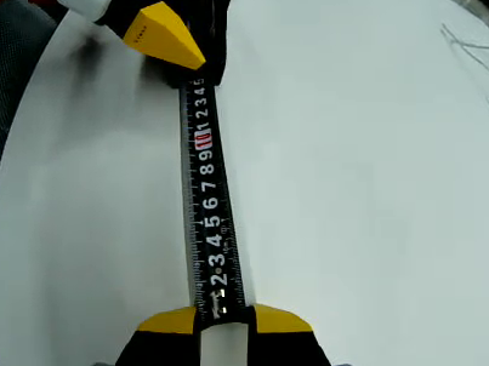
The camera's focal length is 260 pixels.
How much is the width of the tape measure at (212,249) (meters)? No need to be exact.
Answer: Looks like 0.02 m.
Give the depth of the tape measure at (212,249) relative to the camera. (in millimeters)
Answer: It's about 117 mm away.
